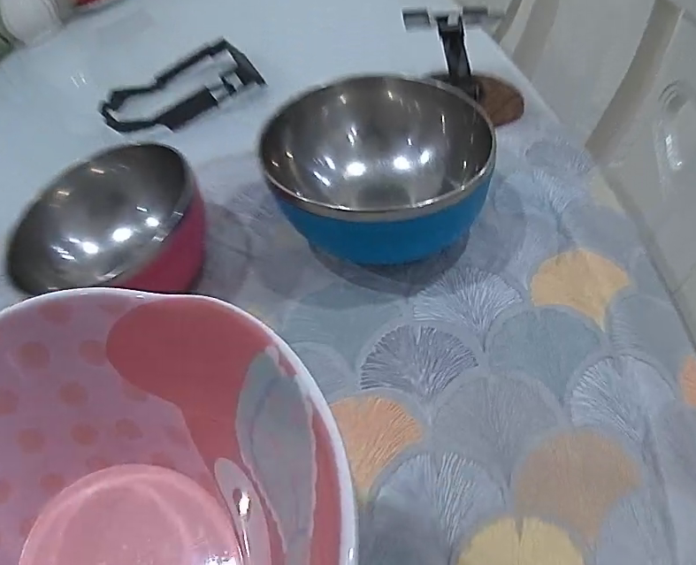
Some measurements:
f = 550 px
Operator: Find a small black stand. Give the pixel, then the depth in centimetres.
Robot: (455, 44), 38 centimetres
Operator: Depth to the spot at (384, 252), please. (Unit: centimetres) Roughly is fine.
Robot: The depth is 26 centimetres.
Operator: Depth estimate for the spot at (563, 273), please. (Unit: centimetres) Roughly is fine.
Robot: 28 centimetres.
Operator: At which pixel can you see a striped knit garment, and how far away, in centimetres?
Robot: There isn't a striped knit garment in this view.
